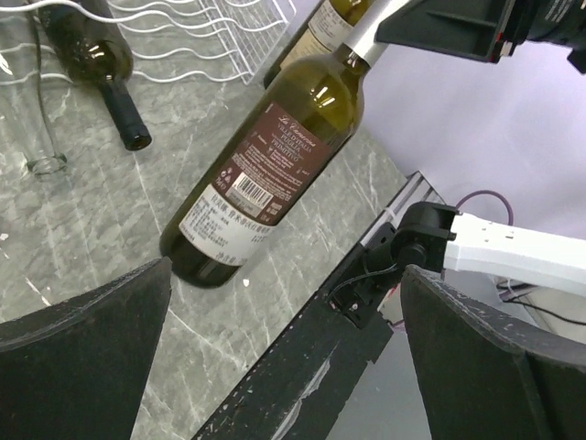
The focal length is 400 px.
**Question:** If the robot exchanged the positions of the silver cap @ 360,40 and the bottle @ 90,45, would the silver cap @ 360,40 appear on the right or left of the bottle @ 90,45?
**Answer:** left

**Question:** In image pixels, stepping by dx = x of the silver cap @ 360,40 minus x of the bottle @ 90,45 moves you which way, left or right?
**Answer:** right

